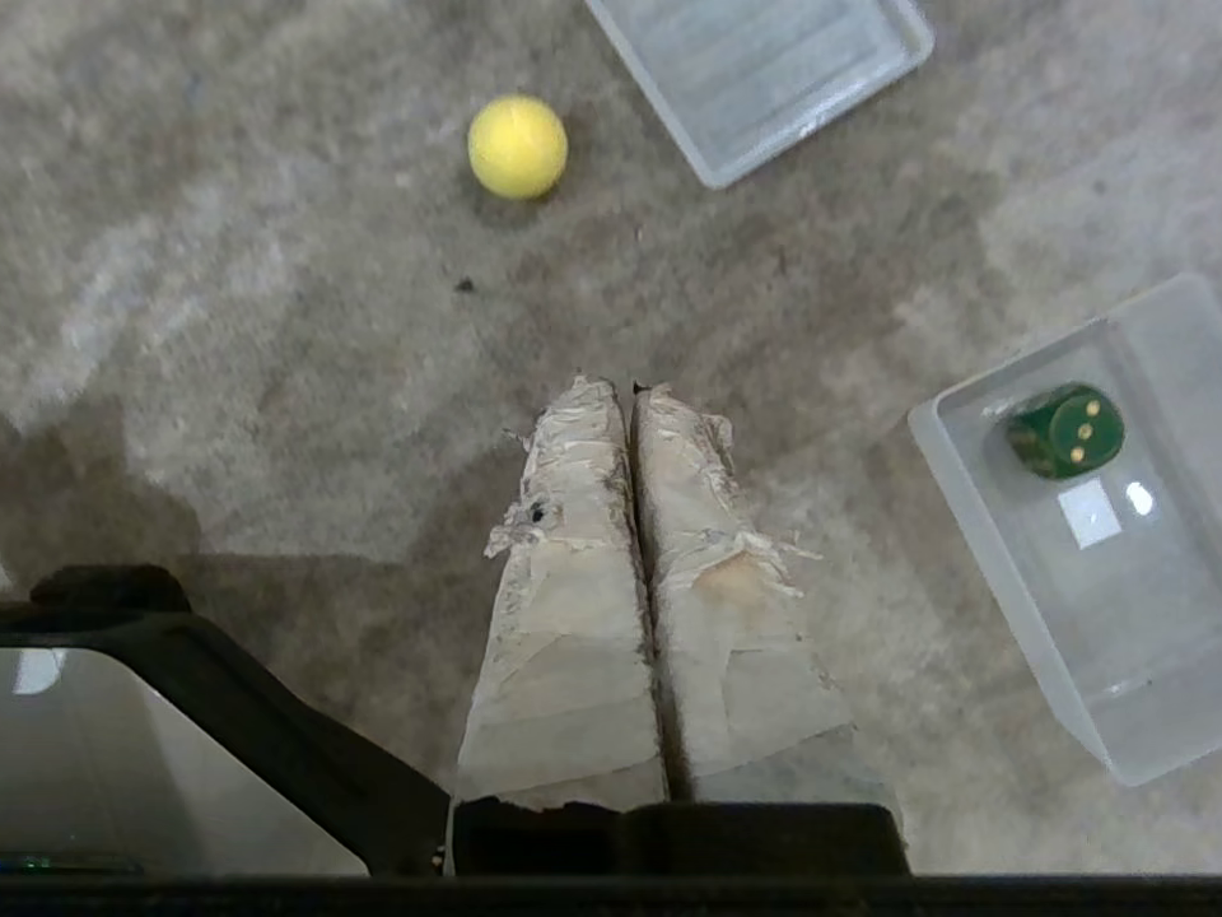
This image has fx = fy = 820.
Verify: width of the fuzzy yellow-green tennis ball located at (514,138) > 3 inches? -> No
